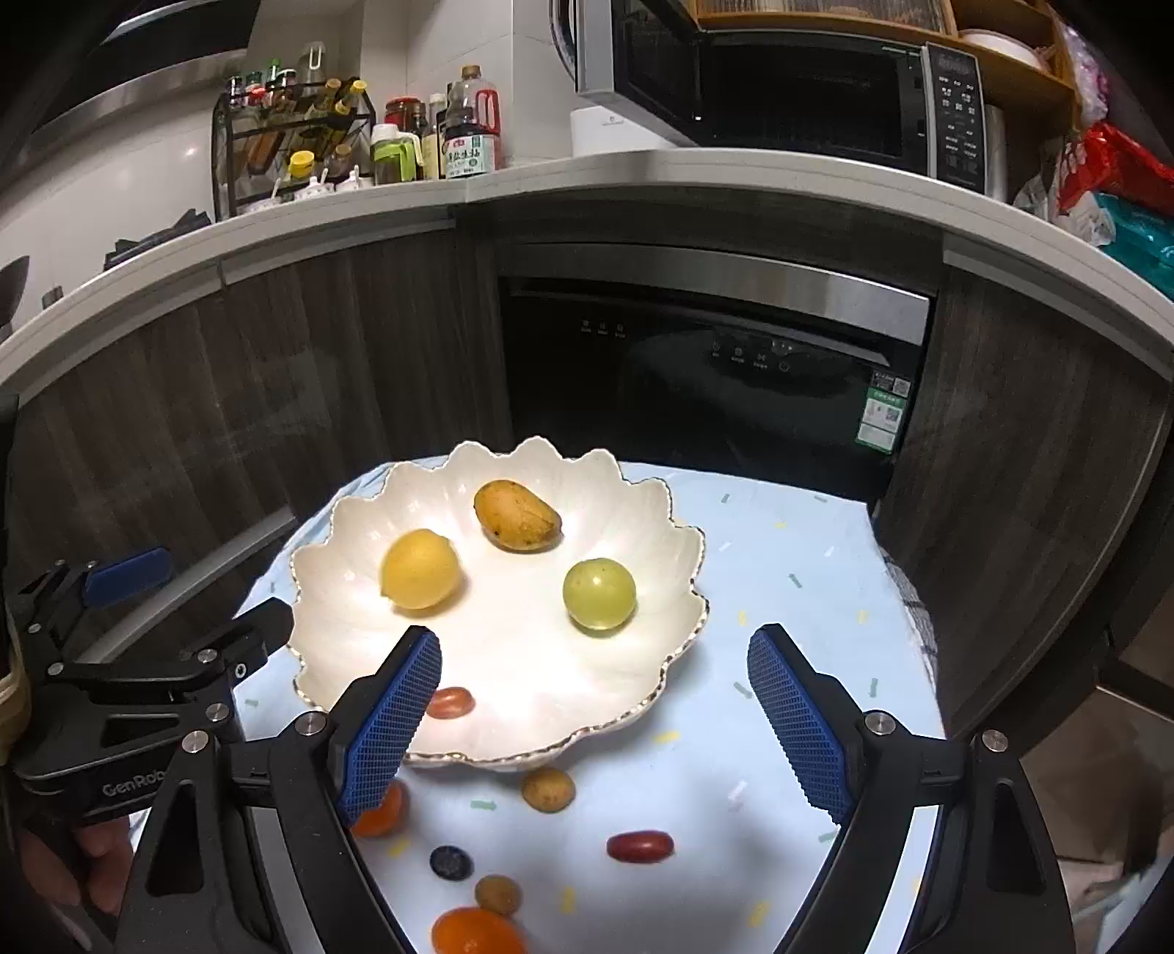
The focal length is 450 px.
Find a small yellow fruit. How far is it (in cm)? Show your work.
Pixel: (422, 571)
Edge pixels: (400, 536), (435, 605)
Size in pixels = sqrt((435 - 400)**2 + (605 - 536)**2) = 77 px
Real size ~ 5.4 cm
Depth = focal length * real size / size in pixels = 450 * 5.4 / 77 = 31.6 cm
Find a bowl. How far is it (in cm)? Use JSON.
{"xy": [548, 684], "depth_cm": 26.6}
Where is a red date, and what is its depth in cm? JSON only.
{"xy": [633, 846], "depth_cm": 17.5}
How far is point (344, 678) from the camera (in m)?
0.236
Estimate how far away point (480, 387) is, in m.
0.740
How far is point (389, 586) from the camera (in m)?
0.291
